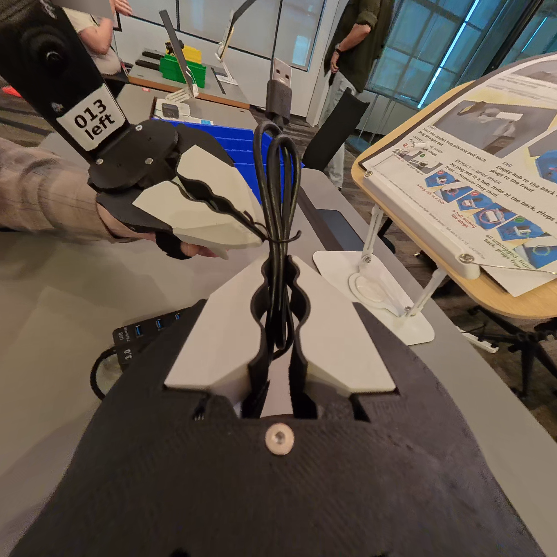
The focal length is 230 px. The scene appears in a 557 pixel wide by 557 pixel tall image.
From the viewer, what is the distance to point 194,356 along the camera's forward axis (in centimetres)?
7.2

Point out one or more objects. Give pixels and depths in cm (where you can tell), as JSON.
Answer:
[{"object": "thin twist tie", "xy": [281, 239]}, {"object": "bundled USB cable", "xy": [278, 193]}, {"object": "stiff plug", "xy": [281, 72]}, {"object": "tabletop", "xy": [60, 286], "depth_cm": 30.1}]

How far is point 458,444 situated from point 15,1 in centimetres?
23.3

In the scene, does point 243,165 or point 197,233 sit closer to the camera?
point 197,233

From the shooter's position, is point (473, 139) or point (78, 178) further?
point (473, 139)

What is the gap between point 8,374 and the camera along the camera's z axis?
0.745ft

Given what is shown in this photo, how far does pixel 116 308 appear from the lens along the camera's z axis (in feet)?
0.987

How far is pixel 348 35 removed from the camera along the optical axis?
78.30 inches

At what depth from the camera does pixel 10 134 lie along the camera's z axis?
197.5cm

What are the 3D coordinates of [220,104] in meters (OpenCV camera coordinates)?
(-0.404, -1.205, 1.617)

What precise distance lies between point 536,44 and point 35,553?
5.966 metres

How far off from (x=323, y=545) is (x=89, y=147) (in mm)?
242

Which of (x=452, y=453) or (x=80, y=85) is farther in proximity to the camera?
(x=80, y=85)

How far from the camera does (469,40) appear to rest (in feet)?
14.973

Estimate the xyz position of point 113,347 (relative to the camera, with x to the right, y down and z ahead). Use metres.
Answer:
(-0.176, 0.073, 0.250)

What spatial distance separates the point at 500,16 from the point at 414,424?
7.523 meters

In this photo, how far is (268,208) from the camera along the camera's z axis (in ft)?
0.396

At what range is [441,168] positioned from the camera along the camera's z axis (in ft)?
1.040
